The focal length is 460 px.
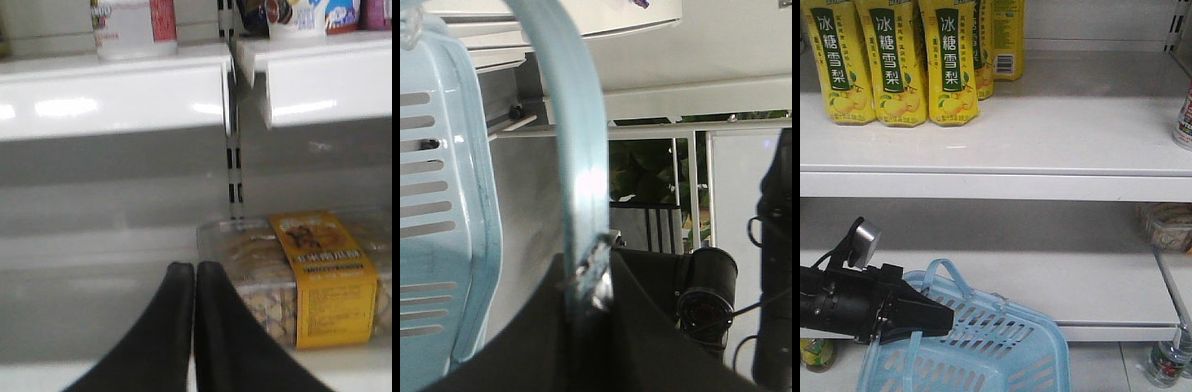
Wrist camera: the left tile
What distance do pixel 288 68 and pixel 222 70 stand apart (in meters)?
0.04

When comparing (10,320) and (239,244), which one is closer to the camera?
(239,244)

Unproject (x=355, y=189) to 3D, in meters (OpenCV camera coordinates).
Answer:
(0.210, -0.009, 0.610)

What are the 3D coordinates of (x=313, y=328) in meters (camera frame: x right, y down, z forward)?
(0.112, 0.126, 0.445)

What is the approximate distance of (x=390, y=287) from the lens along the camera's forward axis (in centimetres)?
42.8

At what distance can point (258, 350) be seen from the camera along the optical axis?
78mm

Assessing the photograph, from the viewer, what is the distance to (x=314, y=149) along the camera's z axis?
1.946 feet

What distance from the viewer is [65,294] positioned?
609 mm

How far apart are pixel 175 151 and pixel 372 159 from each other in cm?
25.3

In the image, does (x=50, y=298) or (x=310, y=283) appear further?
(x=50, y=298)

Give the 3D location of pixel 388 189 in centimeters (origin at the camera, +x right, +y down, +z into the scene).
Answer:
(25.2, -0.9, 60.7)

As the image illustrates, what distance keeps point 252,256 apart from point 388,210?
7.46 inches

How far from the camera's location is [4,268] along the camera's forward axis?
0.68m

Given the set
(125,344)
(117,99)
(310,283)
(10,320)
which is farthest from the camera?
(10,320)

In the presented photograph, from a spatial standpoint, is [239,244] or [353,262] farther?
[239,244]

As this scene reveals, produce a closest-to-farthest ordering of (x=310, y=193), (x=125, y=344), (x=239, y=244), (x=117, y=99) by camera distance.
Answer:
(x=125, y=344) → (x=117, y=99) → (x=239, y=244) → (x=310, y=193)

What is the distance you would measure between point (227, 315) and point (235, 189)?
0.54 metres

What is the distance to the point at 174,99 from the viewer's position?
0.774 feet

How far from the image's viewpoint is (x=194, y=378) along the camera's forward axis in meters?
0.11

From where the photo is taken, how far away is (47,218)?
64.8 centimetres

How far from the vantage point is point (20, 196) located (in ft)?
2.10

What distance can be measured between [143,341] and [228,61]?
0.18 m

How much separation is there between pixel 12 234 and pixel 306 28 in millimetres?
506
